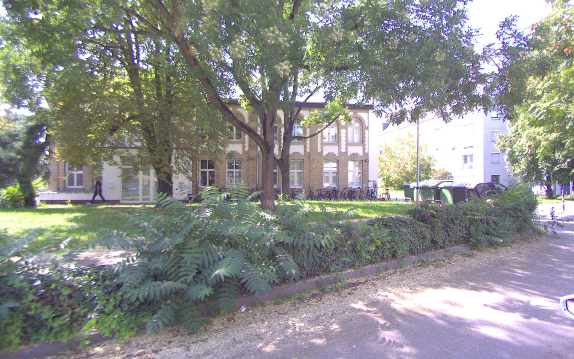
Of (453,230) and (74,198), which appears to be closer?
(453,230)

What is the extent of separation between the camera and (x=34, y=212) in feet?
37.7

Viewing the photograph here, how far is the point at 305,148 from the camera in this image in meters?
24.1

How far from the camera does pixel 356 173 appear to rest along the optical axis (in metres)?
25.4

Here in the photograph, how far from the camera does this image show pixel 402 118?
31.2 feet

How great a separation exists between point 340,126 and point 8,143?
69.6 feet

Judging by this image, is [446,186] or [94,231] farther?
[446,186]

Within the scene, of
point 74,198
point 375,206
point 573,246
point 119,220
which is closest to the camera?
point 573,246

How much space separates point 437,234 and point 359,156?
759 inches

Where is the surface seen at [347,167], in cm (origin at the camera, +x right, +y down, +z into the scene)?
(494, -118, 2497)

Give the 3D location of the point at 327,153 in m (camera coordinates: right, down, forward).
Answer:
(3.15, -2.26, 24.35)

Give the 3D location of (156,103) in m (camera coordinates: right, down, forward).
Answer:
(-4.92, -2.79, 10.93)

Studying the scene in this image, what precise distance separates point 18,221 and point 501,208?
44.3 feet

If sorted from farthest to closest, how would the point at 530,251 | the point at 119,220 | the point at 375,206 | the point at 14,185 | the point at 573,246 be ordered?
the point at 14,185
the point at 375,206
the point at 119,220
the point at 573,246
the point at 530,251

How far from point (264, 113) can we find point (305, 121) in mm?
10289

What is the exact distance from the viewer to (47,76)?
3.80 meters

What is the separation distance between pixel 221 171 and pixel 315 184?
299 inches

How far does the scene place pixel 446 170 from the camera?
146ft

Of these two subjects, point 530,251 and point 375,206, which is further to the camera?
point 375,206

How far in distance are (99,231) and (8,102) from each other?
12.5ft

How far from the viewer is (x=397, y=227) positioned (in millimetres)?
5293

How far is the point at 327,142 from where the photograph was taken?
2442 centimetres

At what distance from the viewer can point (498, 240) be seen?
7075 mm
